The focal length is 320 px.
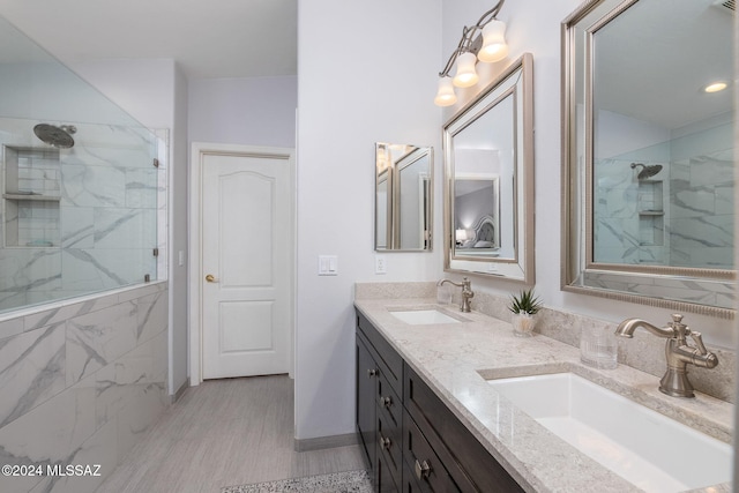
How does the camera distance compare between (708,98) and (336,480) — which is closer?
(708,98)

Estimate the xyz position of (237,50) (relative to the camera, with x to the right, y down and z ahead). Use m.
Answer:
(-1.04, -1.54, 2.53)

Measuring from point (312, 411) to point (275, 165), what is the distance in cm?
213

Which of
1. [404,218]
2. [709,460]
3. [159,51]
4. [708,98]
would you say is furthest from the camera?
[159,51]

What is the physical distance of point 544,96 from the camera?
1202 millimetres

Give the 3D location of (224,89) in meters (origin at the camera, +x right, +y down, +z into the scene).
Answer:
(-1.29, -1.40, 2.88)

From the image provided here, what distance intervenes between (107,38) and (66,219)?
57.7 inches

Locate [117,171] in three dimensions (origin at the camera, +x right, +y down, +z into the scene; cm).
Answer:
(-168, -50, 214)

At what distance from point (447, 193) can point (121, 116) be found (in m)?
2.21

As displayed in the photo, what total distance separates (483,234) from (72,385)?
2.03 metres

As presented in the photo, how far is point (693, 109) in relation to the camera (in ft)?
2.44

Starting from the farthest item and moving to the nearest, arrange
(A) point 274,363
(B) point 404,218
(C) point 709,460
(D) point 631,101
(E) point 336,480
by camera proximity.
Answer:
(A) point 274,363
(B) point 404,218
(E) point 336,480
(D) point 631,101
(C) point 709,460

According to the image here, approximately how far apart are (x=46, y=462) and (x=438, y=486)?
157 centimetres

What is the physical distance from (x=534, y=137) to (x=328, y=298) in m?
1.33

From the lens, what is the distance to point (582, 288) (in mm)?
1007

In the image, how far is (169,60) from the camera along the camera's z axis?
8.33ft

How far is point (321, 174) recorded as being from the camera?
1918 mm

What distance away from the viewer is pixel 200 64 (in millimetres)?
2646

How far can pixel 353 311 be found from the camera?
1948 millimetres

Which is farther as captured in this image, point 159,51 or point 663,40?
point 159,51

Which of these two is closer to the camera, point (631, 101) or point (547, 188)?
point (631, 101)

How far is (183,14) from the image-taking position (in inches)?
85.0

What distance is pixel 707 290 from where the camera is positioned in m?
0.70
